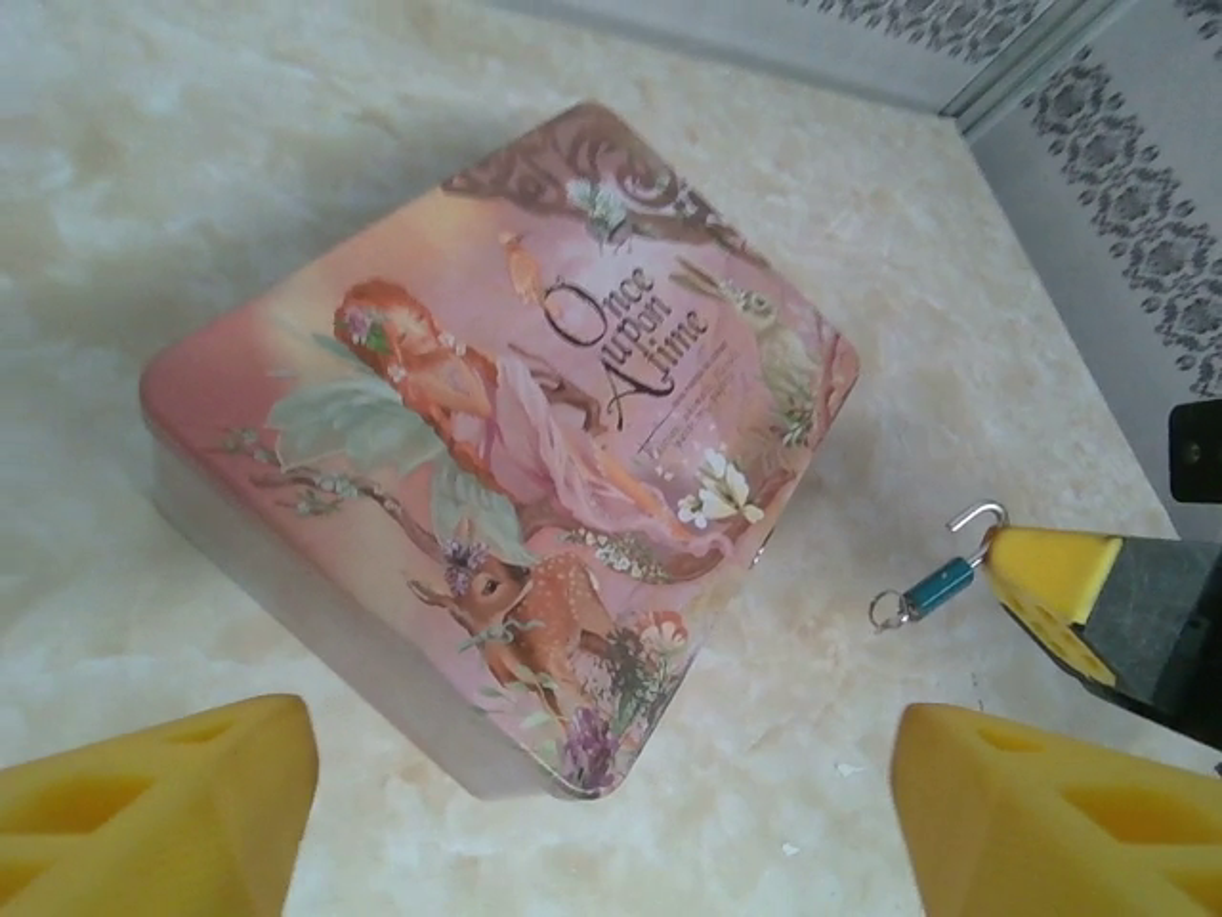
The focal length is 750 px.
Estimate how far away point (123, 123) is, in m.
0.323
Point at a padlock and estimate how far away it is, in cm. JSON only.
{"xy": [936, 585], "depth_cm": 27.7}
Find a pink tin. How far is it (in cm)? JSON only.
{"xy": [497, 421], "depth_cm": 24.8}
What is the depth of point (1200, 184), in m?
0.632
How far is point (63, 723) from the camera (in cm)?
23.1
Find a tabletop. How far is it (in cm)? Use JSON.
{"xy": [172, 172], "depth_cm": 32.4}
